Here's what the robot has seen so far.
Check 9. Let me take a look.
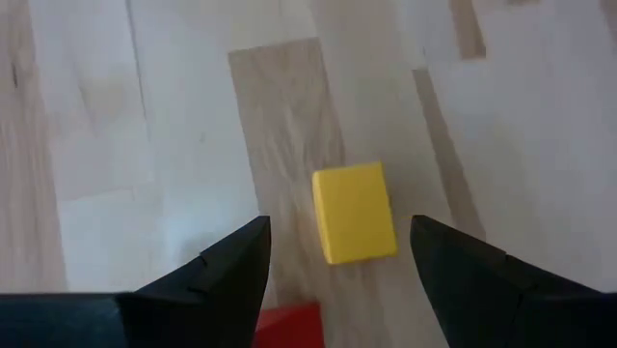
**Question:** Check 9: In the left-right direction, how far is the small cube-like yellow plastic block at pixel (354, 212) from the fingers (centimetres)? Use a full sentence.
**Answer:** The side-to-side move that centers the gripper on the small cube-like yellow plastic block at pixel (354, 212) is 0.8 centimeters right.

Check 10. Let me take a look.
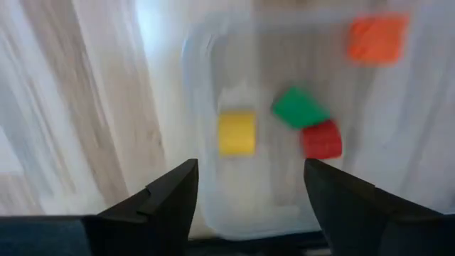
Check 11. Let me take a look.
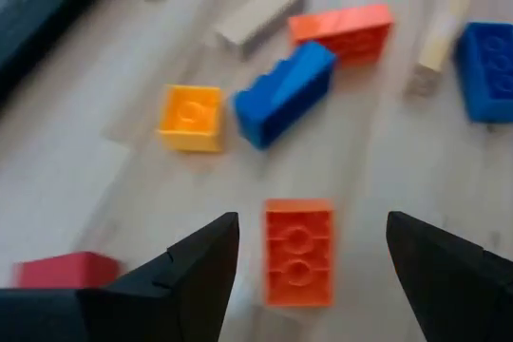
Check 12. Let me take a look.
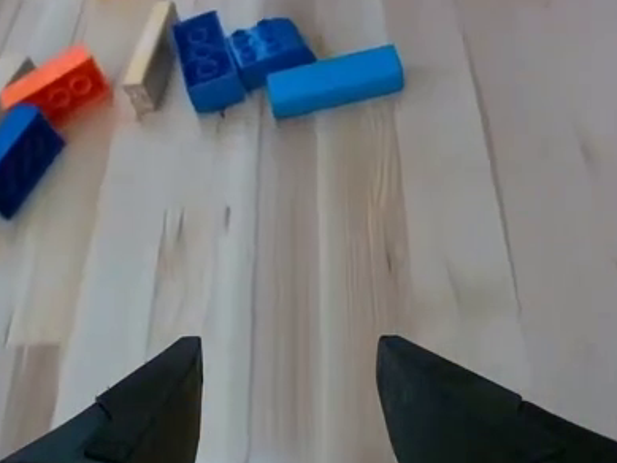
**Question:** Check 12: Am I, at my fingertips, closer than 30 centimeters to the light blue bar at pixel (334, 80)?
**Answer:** yes

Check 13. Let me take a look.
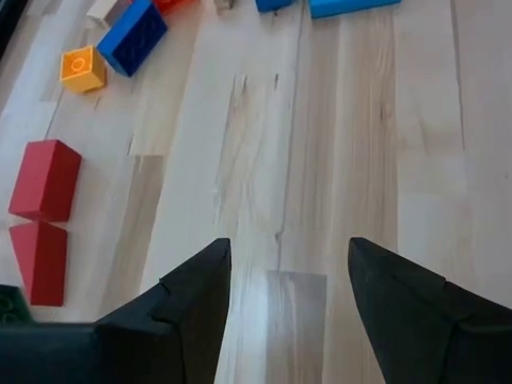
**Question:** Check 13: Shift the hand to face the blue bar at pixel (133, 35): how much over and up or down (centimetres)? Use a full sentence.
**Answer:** In the wrist camera view, aligning the jaws with the blue bar at pixel (133, 35) takes a move of 12.2 centimeters left and 8.5 centimeters up.

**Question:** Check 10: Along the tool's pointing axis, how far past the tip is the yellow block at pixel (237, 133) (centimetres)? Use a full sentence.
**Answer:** Measured along the approach axis, the fingertips are short of the yellow block at pixel (237, 133) by 8.6 centimeters.

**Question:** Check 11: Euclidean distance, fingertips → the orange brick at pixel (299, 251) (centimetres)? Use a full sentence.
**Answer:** The distance separating the orange brick at pixel (299, 251) from the fingertips is 3.3 centimeters.

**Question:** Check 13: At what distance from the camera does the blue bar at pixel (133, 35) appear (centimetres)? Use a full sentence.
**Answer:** The z-distance from the camera to the blue bar at pixel (133, 35) is 30.8 centimeters.

